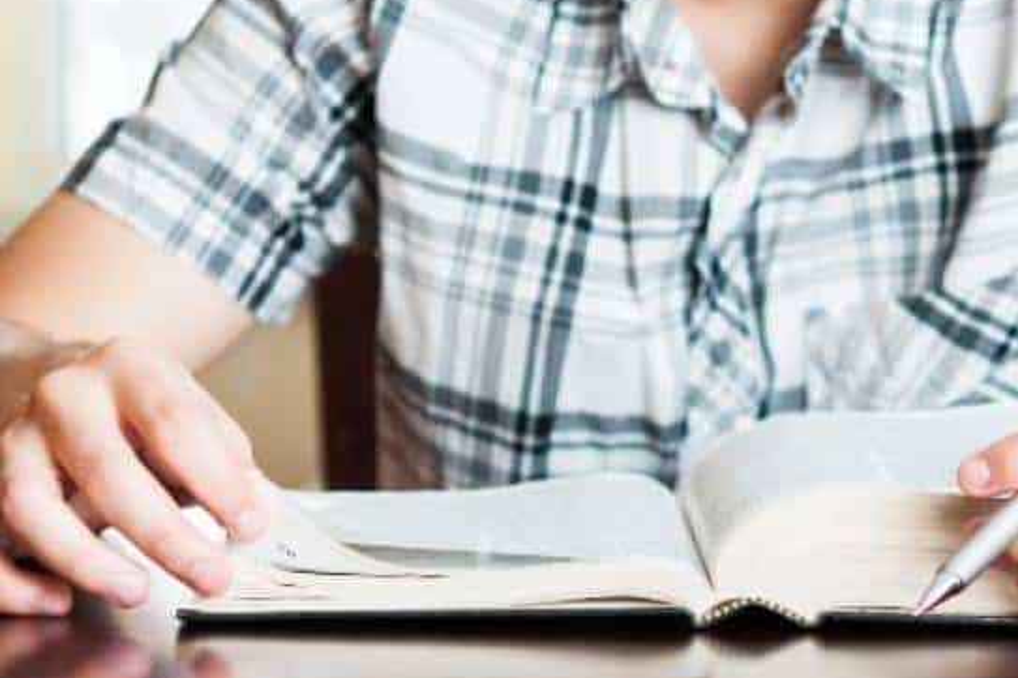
(1) Could you estimate how far the thick book at (653, 540) is from the camera? (in metres) Number only.
Solution: 1.166
